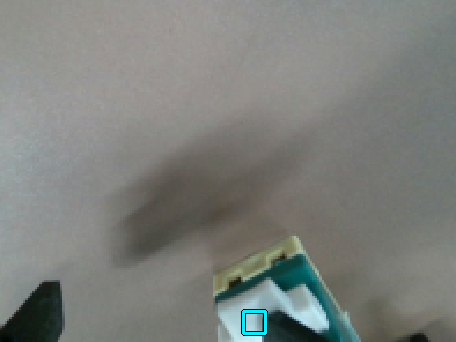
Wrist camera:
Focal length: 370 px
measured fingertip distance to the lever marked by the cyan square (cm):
4.3
